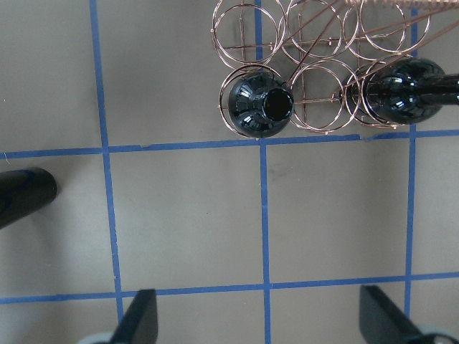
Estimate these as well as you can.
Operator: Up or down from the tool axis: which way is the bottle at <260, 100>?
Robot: Up.
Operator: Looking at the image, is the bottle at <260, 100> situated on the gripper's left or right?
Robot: Right.
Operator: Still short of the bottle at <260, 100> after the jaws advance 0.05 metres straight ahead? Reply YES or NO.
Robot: YES.
